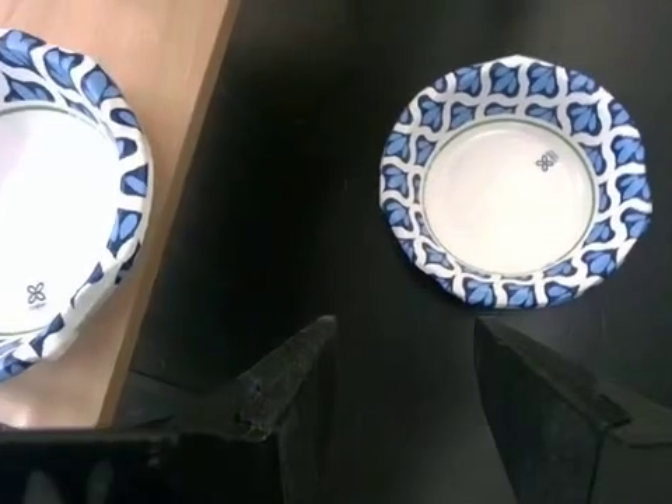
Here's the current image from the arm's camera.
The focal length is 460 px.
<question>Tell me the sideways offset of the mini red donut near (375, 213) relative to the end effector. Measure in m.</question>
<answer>No mini red donut in view</answer>
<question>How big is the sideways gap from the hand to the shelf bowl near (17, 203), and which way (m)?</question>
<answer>Left by 0.208 m</answer>
